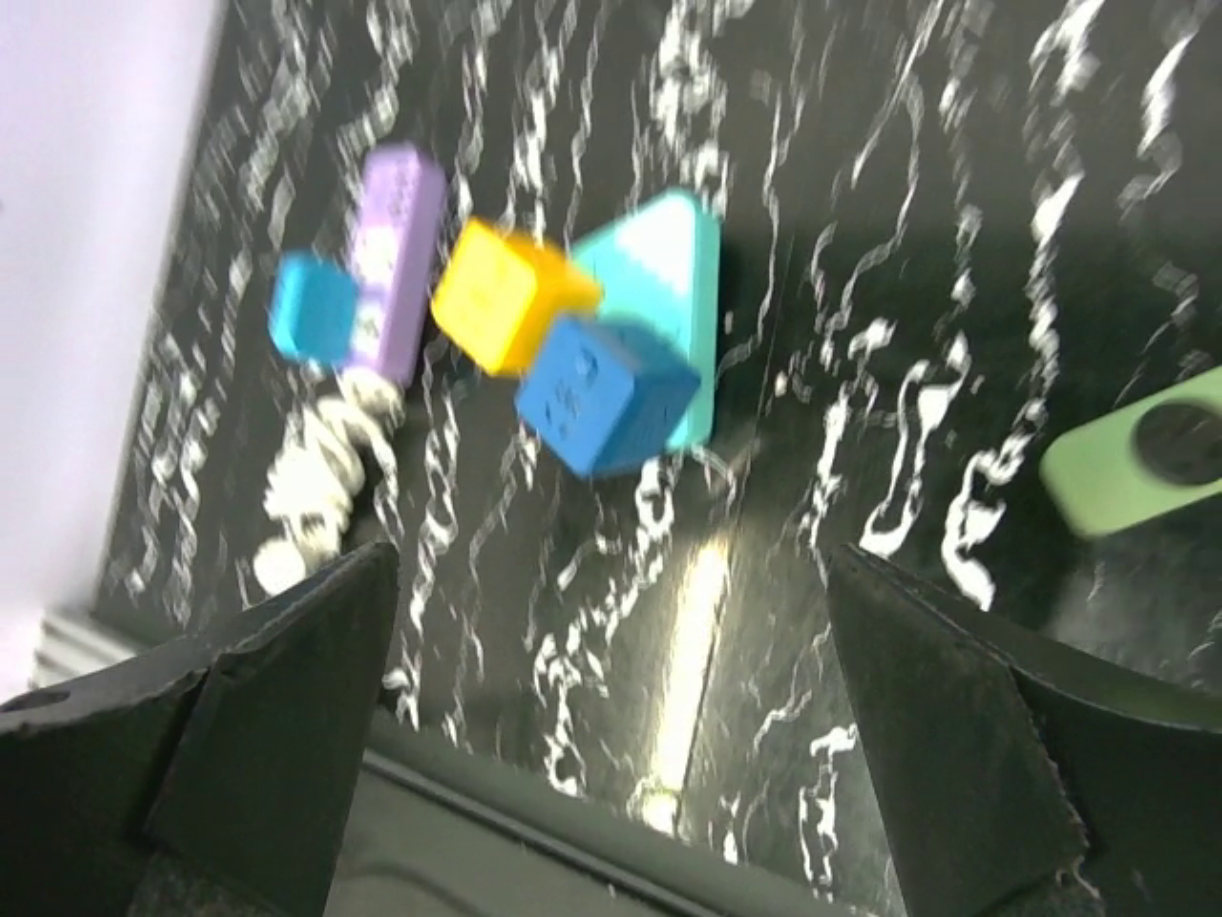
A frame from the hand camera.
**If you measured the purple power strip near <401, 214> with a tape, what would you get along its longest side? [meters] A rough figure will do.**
around 0.16 m

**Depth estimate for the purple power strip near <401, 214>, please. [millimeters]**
Roughly 515 mm from the viewpoint.

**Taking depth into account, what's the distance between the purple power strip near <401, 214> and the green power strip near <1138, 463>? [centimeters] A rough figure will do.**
It comes to 46 cm.

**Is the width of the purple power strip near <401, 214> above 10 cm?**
No

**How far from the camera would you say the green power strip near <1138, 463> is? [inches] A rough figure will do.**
Looks like 12 in.

